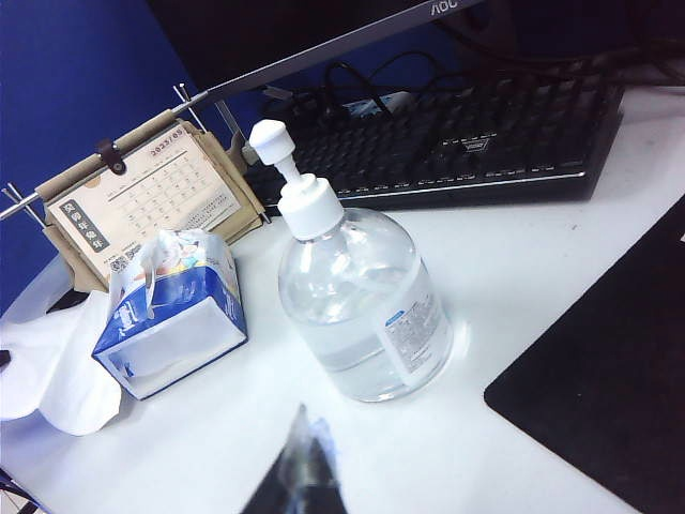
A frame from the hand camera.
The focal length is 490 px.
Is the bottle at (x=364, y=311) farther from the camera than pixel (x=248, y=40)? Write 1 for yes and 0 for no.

0

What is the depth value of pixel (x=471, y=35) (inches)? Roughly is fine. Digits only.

20

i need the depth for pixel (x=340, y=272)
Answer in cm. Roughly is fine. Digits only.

25

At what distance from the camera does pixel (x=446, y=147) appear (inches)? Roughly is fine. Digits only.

17

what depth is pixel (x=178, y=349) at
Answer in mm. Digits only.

375

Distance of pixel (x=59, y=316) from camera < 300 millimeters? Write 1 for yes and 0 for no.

0

